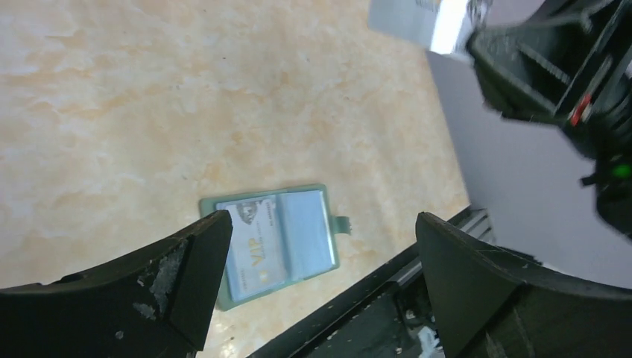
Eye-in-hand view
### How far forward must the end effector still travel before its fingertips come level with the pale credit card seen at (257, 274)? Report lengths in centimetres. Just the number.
5.1

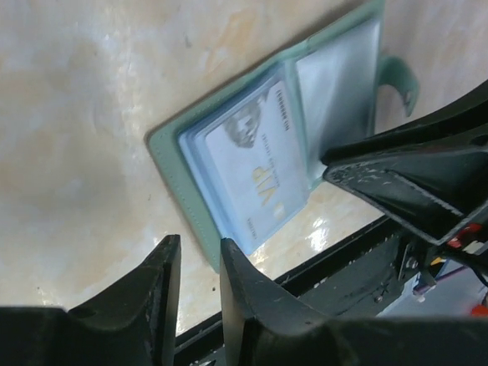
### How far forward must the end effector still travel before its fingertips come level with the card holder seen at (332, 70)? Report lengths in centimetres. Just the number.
10.9

